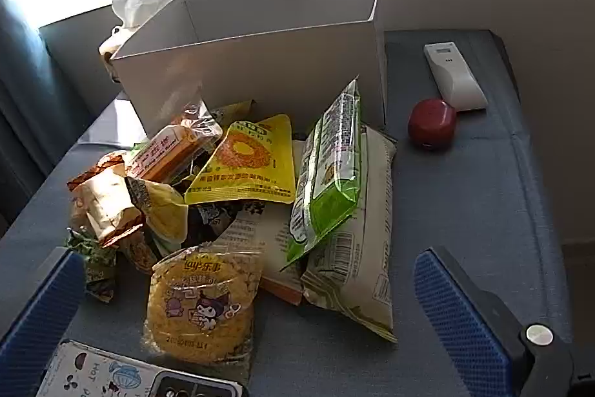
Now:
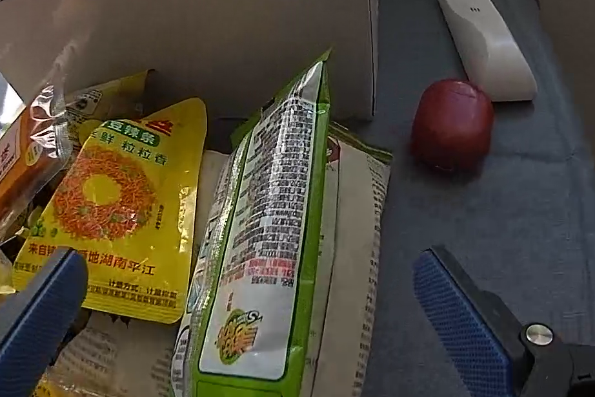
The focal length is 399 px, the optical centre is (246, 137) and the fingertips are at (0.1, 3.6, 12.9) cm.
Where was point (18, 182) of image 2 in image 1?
[183, 151]
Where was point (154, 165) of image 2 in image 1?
[266, 143]
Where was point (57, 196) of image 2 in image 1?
[217, 152]
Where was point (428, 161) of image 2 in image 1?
[419, 143]
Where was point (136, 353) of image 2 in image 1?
[267, 227]
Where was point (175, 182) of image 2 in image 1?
[279, 151]
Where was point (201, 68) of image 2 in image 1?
[282, 99]
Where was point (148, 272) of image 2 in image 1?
[274, 183]
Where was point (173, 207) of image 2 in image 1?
[281, 160]
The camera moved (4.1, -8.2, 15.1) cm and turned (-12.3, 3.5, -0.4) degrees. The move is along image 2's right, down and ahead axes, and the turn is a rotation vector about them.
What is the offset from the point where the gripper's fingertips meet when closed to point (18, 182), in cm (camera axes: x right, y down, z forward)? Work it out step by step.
Same point in image 1: (183, 151)
Lens distortion: too large to triangulate
Estimated depth ≈ 17.9 cm
Right of the camera ≈ -11.7 cm
Down from the camera ≈ 2.3 cm
Offset = (right, down, depth) − fingertips = (-11.7, 2.3, 17.9) − (0.1, 3.6, 12.9) = (-11.8, -1.3, 5.0) cm
Between the fingers? no
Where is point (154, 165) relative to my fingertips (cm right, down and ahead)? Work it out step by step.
Same point in image 1: (266, 143)
Lens distortion: small
Corrected for the turn = (266, 143) rotated by (12.3, -3.5, 0.4) degrees = (242, 56)
Disparity in y = 56 − 165 = -109 px
Pixels from centre = 56 − 137 = -81 px
Depth = (focal length × move down − pixels from centre × move ahead) / disparity = (399 × (-8.2) − (-81) × 15.1) / (-109) = (-3271.8 − (-1223.1)) / (-109) = -2048.7 / (-109) = 18.8 cm
Right of the camera = (x − centre x) × depth / focal length = (154 − 246) × 18.8 / 399 = -4.3 cm
Down from the camera = (y − centre y) × depth / focal length = (165 − 137) × 18.8 / 399 = 1.3 cm
Offset = (right, down, depth) − fingertips = (-4.3, 1.3, 18.8) − (0.1, 3.6, 12.9) = (-4.4, -2.3, 5.9) cm
Between the fingers? no
